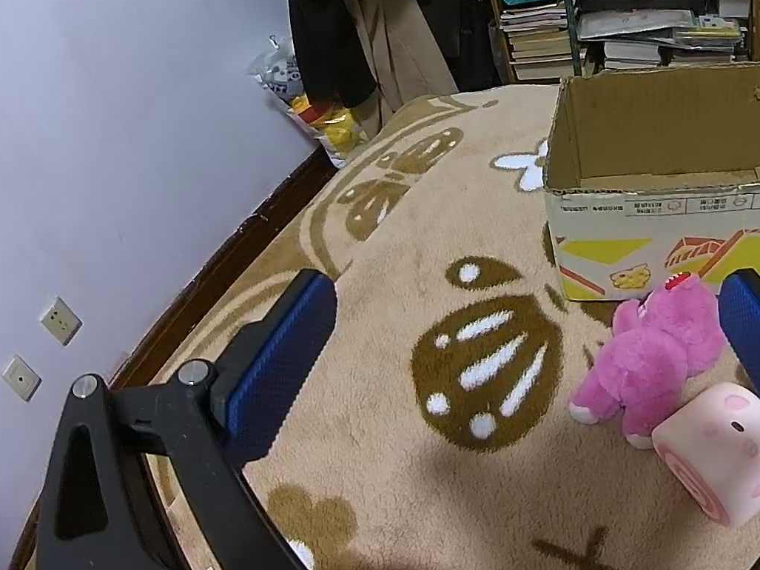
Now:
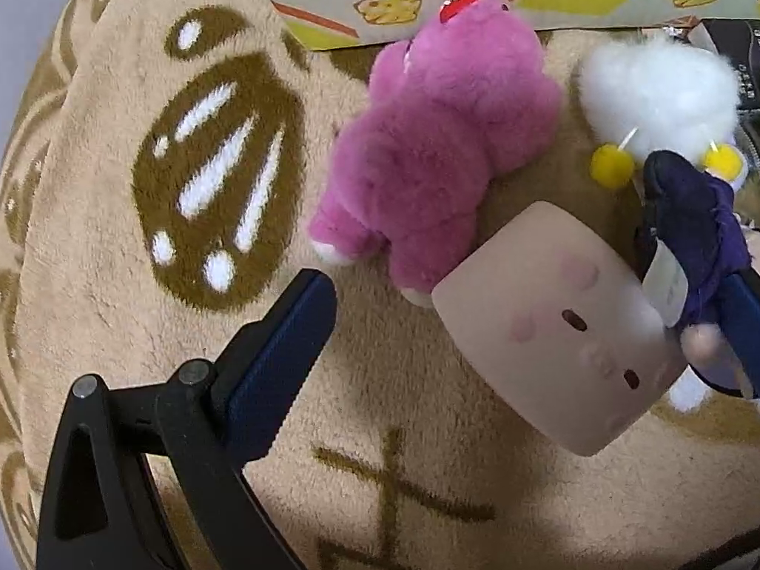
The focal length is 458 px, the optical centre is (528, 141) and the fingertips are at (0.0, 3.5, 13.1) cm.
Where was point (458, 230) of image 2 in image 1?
[668, 400]
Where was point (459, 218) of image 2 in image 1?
[670, 393]
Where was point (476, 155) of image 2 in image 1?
[682, 360]
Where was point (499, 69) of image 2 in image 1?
[697, 314]
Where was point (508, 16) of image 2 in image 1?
[703, 286]
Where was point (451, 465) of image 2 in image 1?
[639, 547]
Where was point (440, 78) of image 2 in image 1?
[666, 318]
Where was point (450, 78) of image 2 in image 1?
[671, 318]
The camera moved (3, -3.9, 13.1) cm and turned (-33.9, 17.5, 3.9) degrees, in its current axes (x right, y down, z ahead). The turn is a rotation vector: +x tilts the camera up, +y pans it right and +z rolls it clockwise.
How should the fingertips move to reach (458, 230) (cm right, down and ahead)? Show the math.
Same point in image 1: (668, 400)
Lens distortion: too large to triangulate
Depth ~ 15.2 cm
Right of the camera = (x - centre x) * depth / focal length = (458 - 528) * 15.2 / 458 = -2.3 cm
Down from the camera = (y - centre y) * depth / focal length = (230 - 141) * 15.2 / 458 = 3.0 cm
From the fingertips = (right, down, depth) - fingertips = (-2.3, 3.0, 15.2) - (0.0, 3.5, 13.1) = (-2.3, -0.5, 2.1) cm
Is that point where the fingertips would close? no
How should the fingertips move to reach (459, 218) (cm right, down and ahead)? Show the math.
Same point in image 1: (670, 393)
Lens distortion: too large to triangulate
Depth ~ 15.3 cm
Right of the camera = (x - centre x) * depth / focal length = (459 - 528) * 15.3 / 458 = -2.3 cm
Down from the camera = (y - centre y) * depth / focal length = (218 - 141) * 15.3 / 458 = 2.6 cm
From the fingertips = (right, down, depth) - fingertips = (-2.3, 2.6, 15.3) - (0.0, 3.5, 13.1) = (-2.3, -0.9, 2.2) cm
Is that point where the fingertips would close? no
